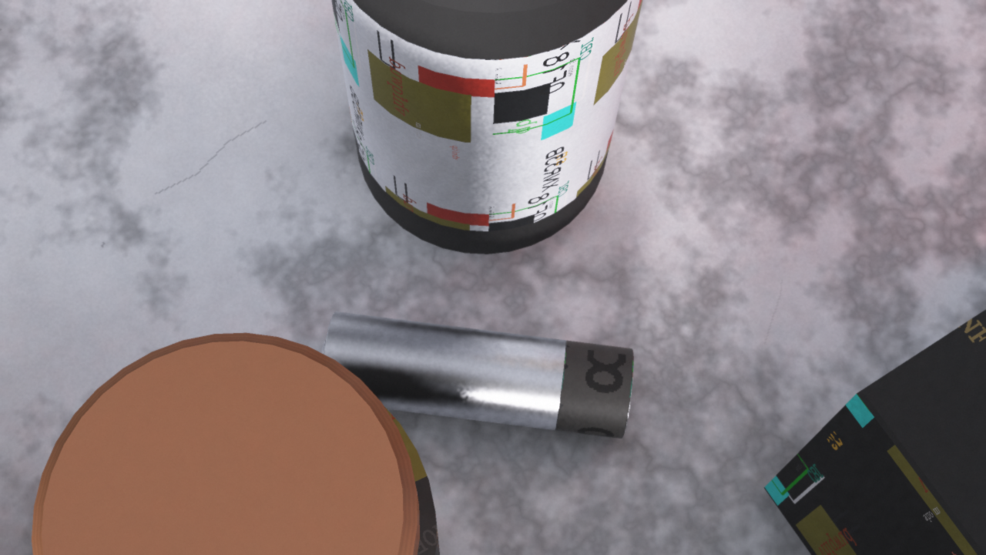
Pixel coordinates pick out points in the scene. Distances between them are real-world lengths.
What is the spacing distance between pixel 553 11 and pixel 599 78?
1.52 inches

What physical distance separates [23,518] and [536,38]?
0.166 metres

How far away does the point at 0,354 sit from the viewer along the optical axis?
32.5 cm

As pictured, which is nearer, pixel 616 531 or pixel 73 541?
pixel 73 541

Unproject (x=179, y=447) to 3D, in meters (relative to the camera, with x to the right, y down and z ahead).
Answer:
(-0.046, 0.025, 0.199)

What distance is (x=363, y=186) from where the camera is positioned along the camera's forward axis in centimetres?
34.3

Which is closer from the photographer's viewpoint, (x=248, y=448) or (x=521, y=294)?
(x=248, y=448)

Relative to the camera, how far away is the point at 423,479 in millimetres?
217

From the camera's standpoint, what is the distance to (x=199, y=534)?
0.194m

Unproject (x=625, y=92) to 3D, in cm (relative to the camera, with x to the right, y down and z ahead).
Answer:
(3.5, -4.8, 35.4)

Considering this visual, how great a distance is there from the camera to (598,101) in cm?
28.4

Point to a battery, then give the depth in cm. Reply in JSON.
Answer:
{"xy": [487, 374], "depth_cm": 30.4}

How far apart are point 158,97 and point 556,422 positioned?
0.135 m

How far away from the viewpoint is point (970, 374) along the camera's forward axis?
243 millimetres

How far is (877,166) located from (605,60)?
4.41 inches

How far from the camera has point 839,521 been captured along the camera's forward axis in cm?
28.4

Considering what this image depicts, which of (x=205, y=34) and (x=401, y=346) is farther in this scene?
(x=205, y=34)

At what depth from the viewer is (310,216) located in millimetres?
340
